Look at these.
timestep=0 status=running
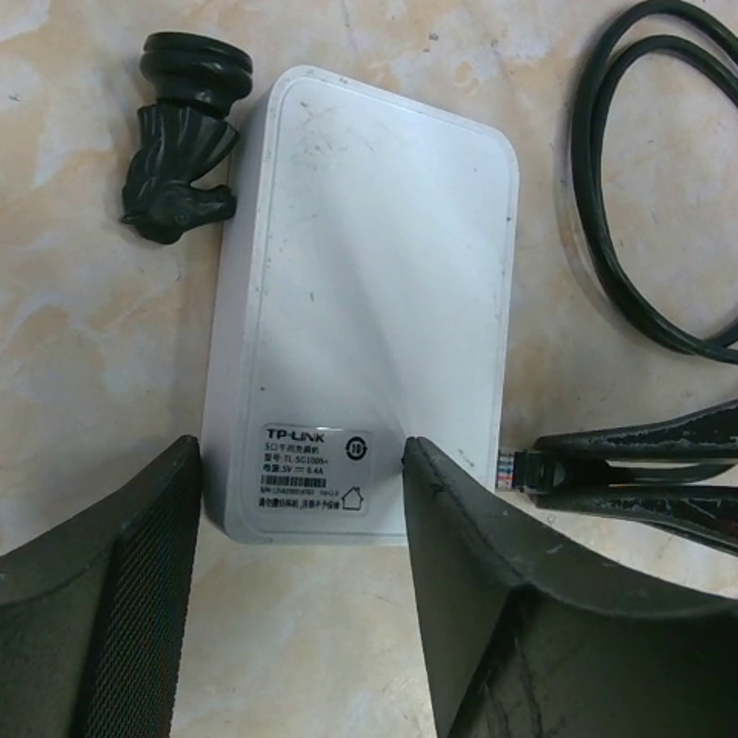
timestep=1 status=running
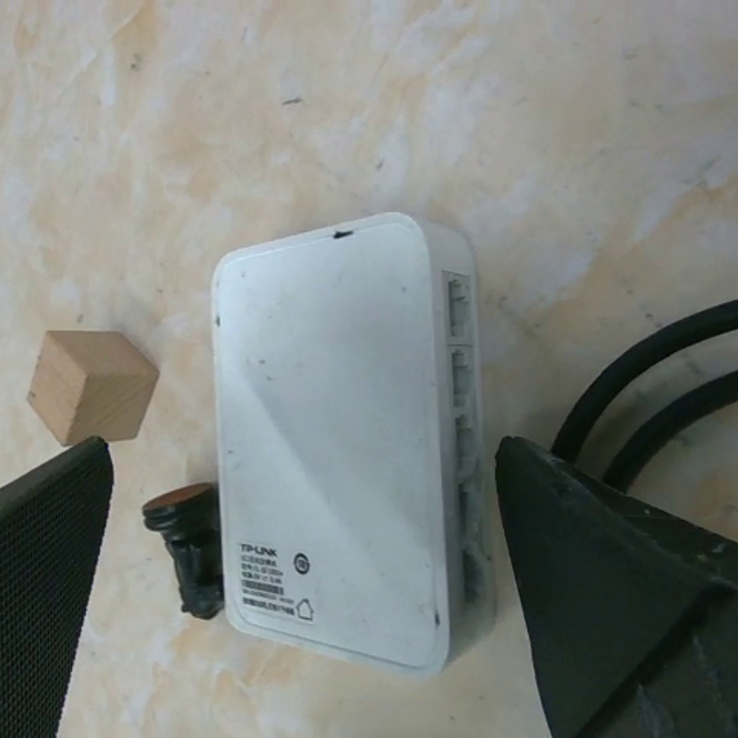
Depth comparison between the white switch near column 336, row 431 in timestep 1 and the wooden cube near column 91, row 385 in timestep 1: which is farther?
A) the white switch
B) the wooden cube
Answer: B) the wooden cube
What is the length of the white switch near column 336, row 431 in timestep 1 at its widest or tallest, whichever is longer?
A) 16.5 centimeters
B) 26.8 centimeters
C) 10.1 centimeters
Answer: C) 10.1 centimeters
